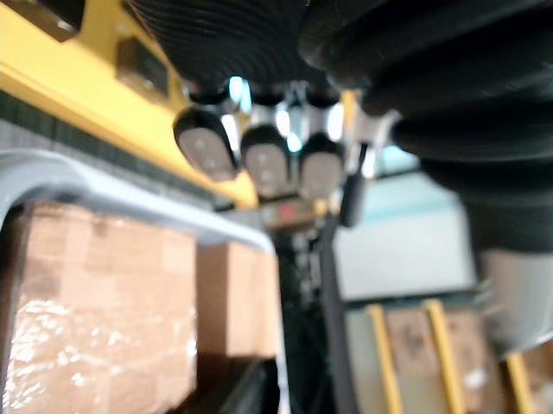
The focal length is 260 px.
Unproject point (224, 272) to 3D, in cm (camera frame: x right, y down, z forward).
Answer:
(-6.6, 6.4, 28.9)

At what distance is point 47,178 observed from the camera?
0.139 meters

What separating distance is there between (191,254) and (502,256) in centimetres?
21.2

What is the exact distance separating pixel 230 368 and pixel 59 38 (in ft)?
1.782

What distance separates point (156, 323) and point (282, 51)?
0.187 meters

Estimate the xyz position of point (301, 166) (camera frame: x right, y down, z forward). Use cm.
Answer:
(0.6, -1.7, 9.0)

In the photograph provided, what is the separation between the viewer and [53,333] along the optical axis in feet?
0.400

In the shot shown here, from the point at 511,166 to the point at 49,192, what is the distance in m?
0.206

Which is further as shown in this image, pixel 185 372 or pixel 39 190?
pixel 185 372

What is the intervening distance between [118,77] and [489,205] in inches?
24.25

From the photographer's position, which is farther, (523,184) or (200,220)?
(200,220)

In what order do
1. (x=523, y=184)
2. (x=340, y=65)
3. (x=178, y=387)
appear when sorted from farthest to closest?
(x=178, y=387) → (x=523, y=184) → (x=340, y=65)

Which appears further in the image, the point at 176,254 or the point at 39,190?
the point at 176,254

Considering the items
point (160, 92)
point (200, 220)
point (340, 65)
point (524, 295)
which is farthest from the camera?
point (160, 92)

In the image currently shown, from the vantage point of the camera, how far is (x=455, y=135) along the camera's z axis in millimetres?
74

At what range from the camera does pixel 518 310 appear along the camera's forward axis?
14.3 cm

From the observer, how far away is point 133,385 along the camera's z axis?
159 mm

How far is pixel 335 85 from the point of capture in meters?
0.074

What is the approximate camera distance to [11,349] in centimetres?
10.7

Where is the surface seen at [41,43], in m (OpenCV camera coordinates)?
(-0.362, -0.258, 0.381)

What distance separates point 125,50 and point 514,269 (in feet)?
2.156

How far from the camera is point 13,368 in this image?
0.349 feet

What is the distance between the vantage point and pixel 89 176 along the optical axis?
0.163 m
